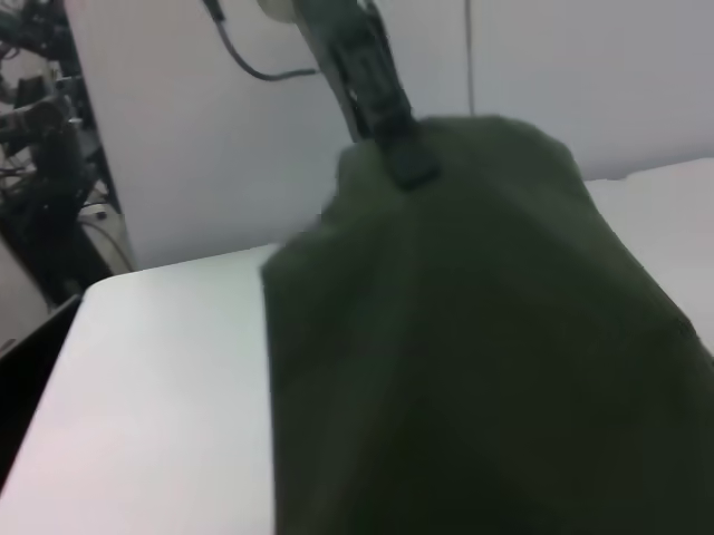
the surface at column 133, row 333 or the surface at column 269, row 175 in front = The surface at column 133, row 333.
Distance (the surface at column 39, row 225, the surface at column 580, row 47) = 1057 millimeters.
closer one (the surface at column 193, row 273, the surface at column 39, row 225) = The surface at column 193, row 273.
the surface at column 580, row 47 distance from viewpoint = 759 millimeters.
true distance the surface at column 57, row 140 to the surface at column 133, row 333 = 811 millimeters.
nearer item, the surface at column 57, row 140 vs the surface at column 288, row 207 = The surface at column 288, row 207.
